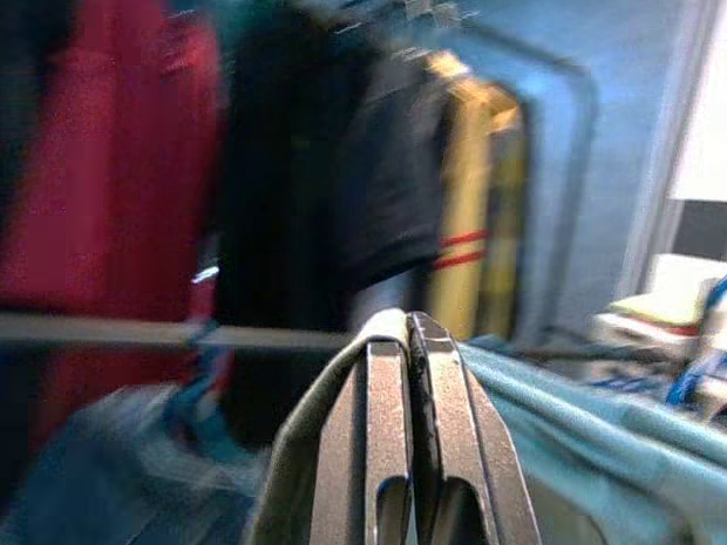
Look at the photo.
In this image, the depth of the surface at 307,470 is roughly 8.4 centimeters.
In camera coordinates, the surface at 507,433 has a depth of 7.1 centimeters.
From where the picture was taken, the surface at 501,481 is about 6.4 centimeters away.
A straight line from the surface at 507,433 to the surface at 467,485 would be 1.1 centimeters long.
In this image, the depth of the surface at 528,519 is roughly 6.0 centimeters.
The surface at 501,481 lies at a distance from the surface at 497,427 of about 0.9 centimeters.
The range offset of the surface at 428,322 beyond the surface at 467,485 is 3.3 centimeters.
